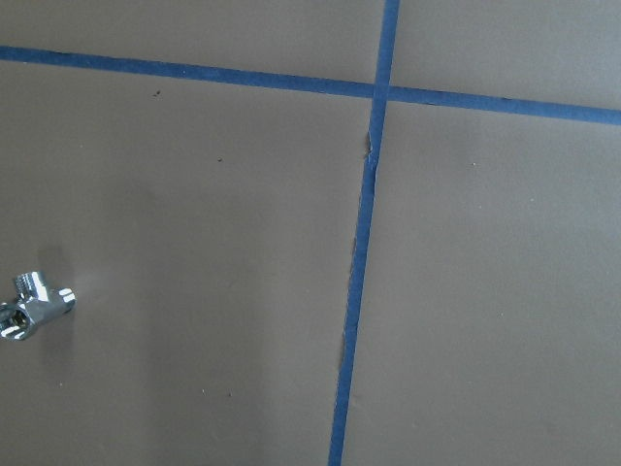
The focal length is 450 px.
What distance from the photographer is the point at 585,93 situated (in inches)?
12.47

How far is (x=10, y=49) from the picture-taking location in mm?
322

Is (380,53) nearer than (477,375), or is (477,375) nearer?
(380,53)

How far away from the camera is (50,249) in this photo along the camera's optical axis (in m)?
0.336

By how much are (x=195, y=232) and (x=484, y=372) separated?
0.789 ft

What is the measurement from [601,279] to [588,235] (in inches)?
1.35

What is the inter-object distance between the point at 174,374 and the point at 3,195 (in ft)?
0.604

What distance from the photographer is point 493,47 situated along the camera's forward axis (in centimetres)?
31.5

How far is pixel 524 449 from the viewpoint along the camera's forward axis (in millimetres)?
343

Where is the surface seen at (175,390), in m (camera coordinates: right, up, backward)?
(-0.105, -0.122, -0.344)

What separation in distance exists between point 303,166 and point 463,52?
0.453 ft

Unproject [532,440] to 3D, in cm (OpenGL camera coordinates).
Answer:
(16.9, -16.0, -34.2)

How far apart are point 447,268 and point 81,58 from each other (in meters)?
0.306

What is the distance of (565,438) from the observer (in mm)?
341

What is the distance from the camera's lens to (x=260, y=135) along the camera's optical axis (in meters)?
0.324

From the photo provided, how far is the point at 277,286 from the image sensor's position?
0.335 metres

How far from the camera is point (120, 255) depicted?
0.335 metres

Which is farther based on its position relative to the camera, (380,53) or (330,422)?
(330,422)

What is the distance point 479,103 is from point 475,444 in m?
0.255

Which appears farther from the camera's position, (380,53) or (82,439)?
(82,439)

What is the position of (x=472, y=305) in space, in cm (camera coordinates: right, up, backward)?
(11.9, -5.5, -33.3)
